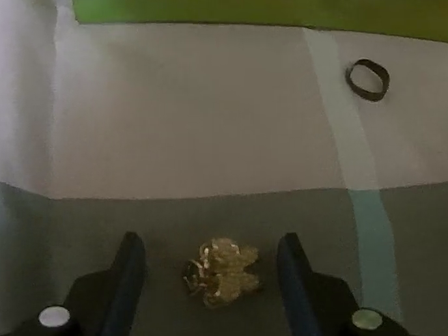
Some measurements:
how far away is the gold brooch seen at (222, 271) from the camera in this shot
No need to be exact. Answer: 4 inches
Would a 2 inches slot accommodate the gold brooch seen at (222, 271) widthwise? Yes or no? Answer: yes
